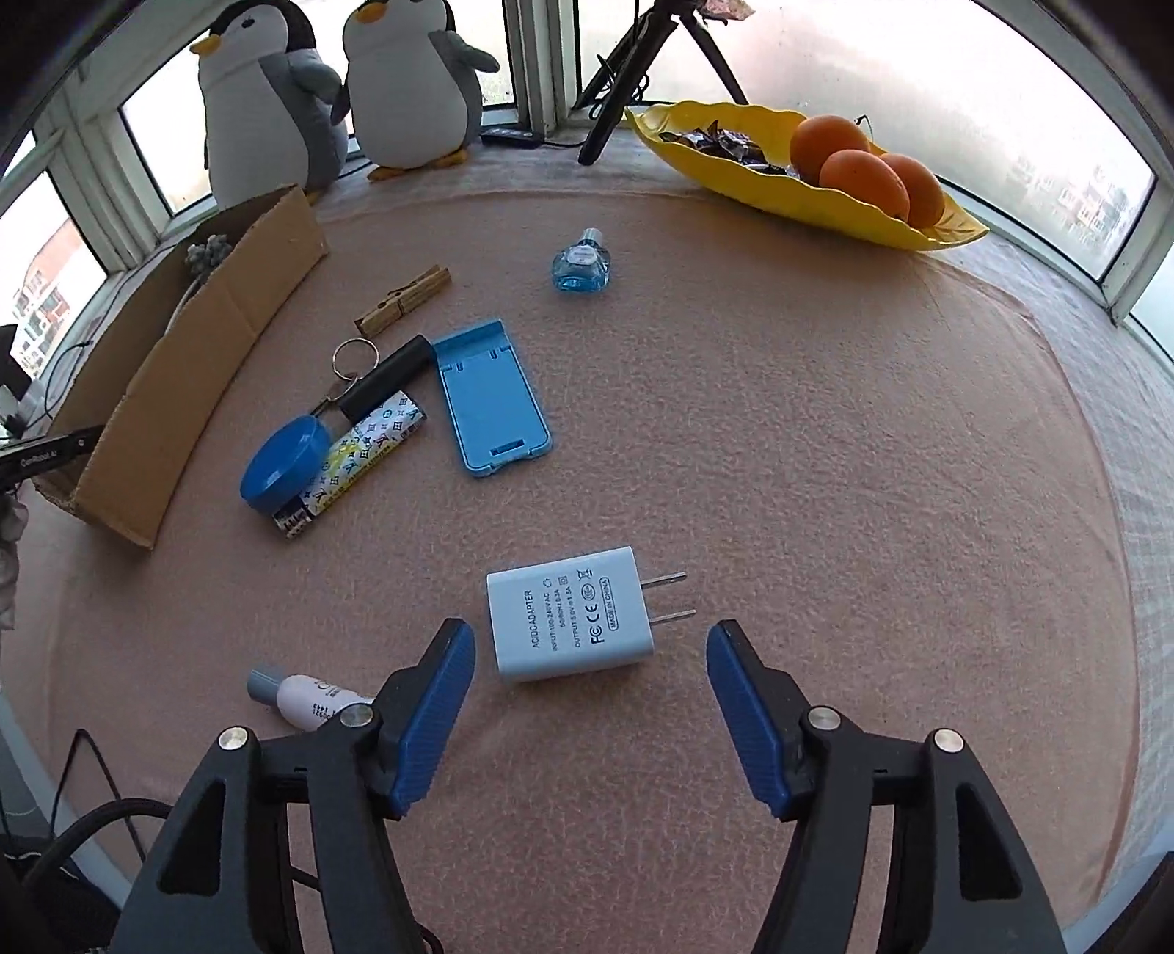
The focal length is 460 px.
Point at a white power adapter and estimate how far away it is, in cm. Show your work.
Position in the image: (577, 614)
Opposite edges: (580, 556), (602, 668)
Apparent size = √((602 − 580)² + (668 − 556)²) = 114 px
True size ≈ 3.5 cm
Distance from the camera = focal length × true size ÷ apparent size = 460 × 3.5 ÷ 114 = 14.1 cm
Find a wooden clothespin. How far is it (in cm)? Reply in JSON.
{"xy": [397, 303], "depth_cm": 21.2}
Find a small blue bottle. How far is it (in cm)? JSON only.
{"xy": [580, 266], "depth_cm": 20.7}
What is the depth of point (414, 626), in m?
0.152
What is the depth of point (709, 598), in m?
0.154
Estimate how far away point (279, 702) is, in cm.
12.4
